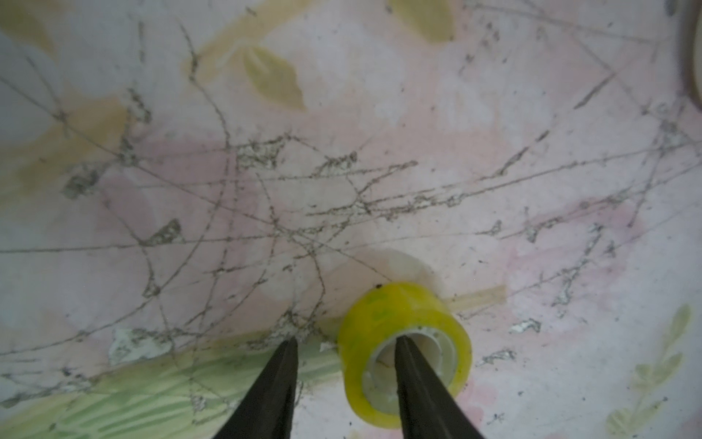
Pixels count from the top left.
(1) How should I move — left/right, up/down — so the gripper aims at the yellow tape roll?
Solution: Right 1.8 cm, up 2.2 cm
(2) i need the depth for the yellow tape roll
Solution: 8.5 cm
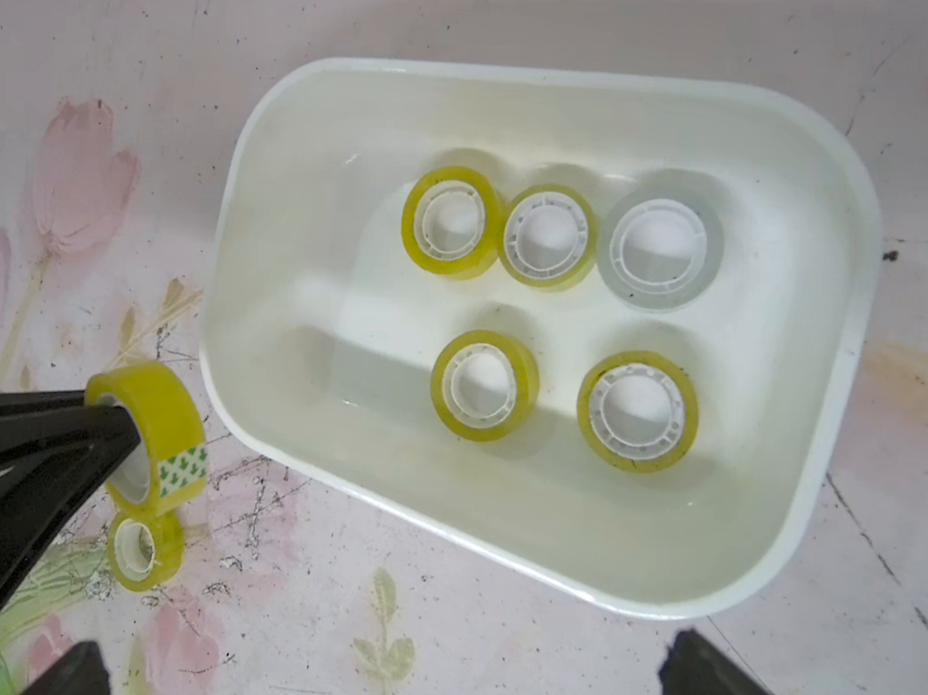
(3) i need the depth for the yellow tape roll @ 641,412
Solution: 25.1 cm
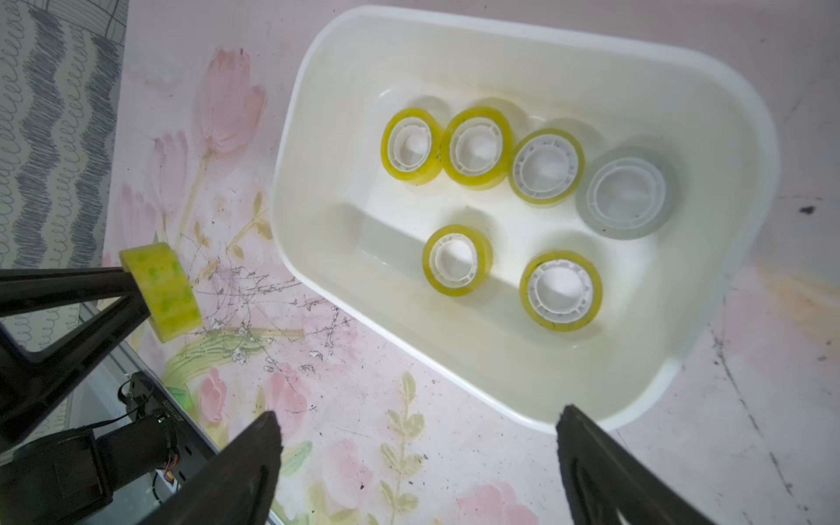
(4) i need the depth for the yellow tape roll @ 456,252
Solution: 22.1 cm
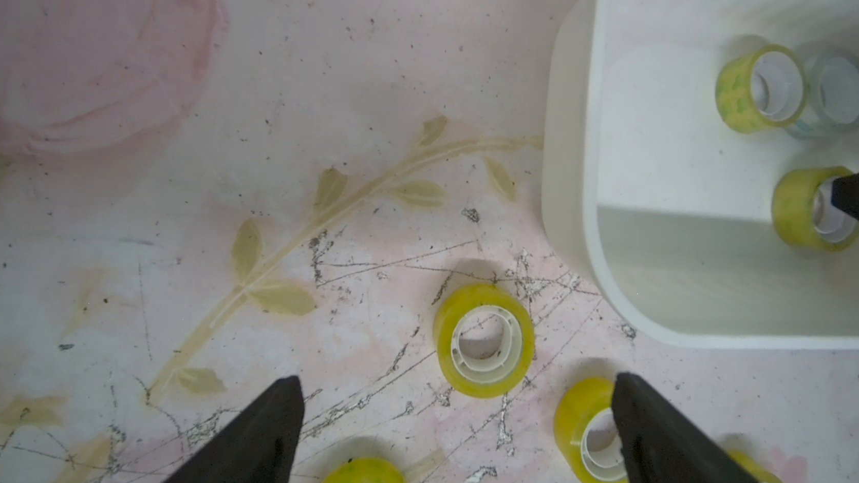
(5) i need the depth for the yellow tape roll @ 479,377
Solution: 16.8 cm
